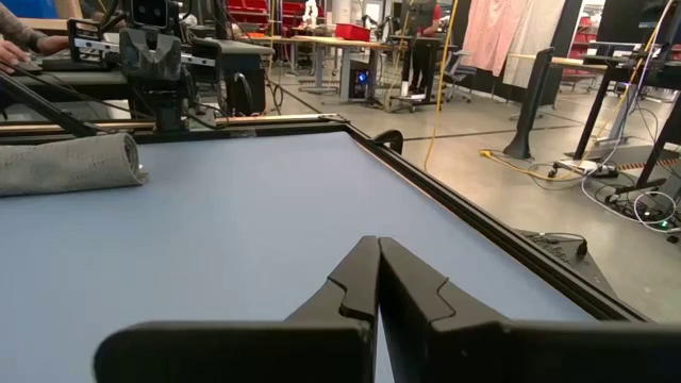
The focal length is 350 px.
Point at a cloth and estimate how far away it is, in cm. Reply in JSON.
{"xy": [93, 163], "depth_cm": 46.4}
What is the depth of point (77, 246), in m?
0.359
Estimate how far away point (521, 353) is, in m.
0.034
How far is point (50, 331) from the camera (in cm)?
25.9
